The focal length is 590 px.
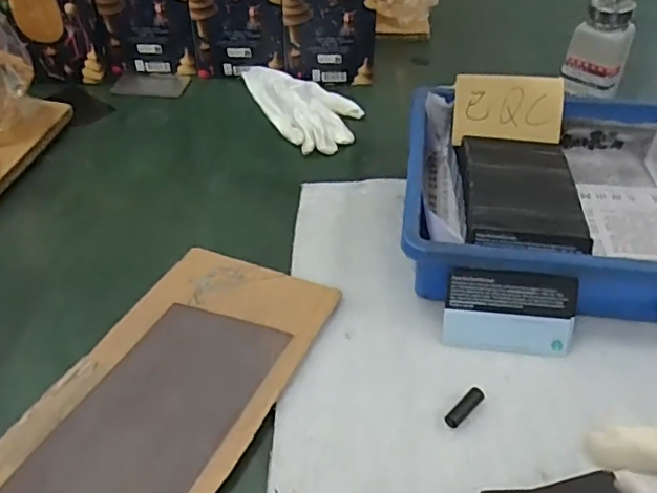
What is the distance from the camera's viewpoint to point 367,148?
609 mm

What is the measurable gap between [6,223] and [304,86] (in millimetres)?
341

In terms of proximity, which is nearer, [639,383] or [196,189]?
[639,383]

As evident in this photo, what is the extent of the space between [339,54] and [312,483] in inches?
19.66

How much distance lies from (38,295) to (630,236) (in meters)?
0.48

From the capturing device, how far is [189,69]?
72.8 cm

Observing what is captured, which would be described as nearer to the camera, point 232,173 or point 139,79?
point 232,173

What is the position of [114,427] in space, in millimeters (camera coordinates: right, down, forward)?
(-131, 111, 363)

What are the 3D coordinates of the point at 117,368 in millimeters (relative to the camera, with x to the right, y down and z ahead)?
(-142, 82, 399)

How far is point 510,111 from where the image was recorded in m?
0.52

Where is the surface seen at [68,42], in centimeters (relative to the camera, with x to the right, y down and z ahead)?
(-29.5, -23.2, 67.4)

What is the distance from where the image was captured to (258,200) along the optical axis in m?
0.54

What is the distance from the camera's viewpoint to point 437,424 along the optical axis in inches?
14.62

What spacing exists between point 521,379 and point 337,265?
16.4 cm

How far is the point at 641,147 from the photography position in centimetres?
57.9

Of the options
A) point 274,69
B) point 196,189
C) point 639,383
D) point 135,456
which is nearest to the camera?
point 135,456

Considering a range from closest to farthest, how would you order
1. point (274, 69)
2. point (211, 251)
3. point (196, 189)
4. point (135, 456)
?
point (135, 456), point (211, 251), point (196, 189), point (274, 69)

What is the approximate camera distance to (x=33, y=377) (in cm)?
39.9

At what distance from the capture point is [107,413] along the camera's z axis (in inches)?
14.61

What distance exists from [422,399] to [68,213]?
353mm

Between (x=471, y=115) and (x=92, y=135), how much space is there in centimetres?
38.6

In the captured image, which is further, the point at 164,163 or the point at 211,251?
the point at 164,163

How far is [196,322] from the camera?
428 millimetres
